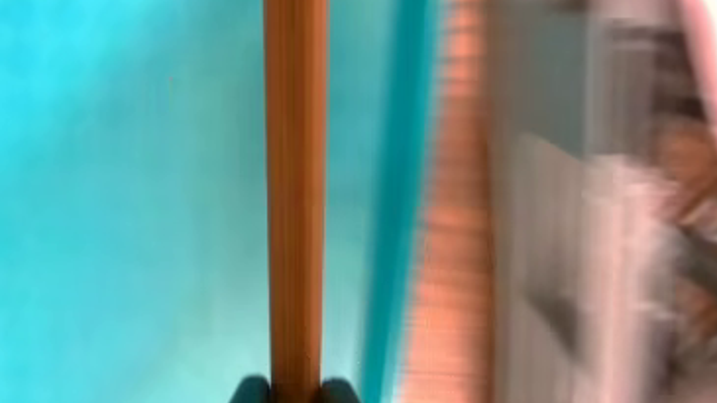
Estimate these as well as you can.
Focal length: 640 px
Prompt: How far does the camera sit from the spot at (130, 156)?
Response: 23.9 centimetres

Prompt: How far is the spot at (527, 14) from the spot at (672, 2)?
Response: 5.2 centimetres

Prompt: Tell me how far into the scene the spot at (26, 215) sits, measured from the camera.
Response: 24.4 centimetres

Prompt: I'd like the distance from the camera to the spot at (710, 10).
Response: 23.4 centimetres

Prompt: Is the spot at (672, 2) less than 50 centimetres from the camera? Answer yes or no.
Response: yes

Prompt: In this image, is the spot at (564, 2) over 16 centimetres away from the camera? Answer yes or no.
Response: yes

